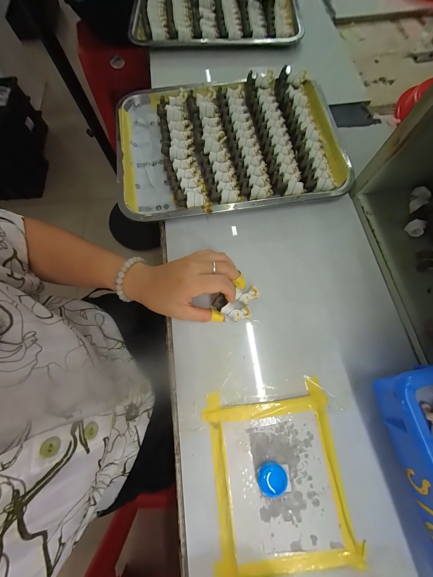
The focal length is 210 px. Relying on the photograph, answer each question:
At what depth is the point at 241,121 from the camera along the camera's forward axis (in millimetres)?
338

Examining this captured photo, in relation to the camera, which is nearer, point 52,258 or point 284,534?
point 284,534

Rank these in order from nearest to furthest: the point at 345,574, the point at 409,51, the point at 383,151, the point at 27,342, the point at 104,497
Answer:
the point at 27,342, the point at 345,574, the point at 383,151, the point at 104,497, the point at 409,51

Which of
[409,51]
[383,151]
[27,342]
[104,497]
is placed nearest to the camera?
[27,342]

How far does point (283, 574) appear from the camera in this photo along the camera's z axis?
20.0cm

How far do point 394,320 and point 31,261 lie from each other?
46.9cm

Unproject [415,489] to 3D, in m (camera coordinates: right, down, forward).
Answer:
(0.193, 0.195, 0.201)

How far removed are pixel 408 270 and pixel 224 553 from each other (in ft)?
1.270

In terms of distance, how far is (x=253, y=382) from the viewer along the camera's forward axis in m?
0.249

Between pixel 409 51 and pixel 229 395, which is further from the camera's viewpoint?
pixel 409 51

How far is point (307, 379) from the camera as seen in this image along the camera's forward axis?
250mm

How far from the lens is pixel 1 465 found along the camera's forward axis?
0.451 feet

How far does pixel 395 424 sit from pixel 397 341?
10.0 centimetres

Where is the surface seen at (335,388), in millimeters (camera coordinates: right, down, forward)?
(143, 120, 249)

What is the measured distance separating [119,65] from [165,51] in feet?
2.642

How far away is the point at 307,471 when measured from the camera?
22.3 cm

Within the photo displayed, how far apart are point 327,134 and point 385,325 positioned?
0.306 m

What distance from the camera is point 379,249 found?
28.7 centimetres

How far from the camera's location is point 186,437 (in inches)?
9.25

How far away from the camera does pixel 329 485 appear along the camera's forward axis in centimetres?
21.8

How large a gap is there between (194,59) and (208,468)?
0.730 metres

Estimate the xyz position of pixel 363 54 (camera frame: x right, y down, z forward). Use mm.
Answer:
(308, -492, 436)

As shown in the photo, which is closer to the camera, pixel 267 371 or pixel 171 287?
pixel 171 287
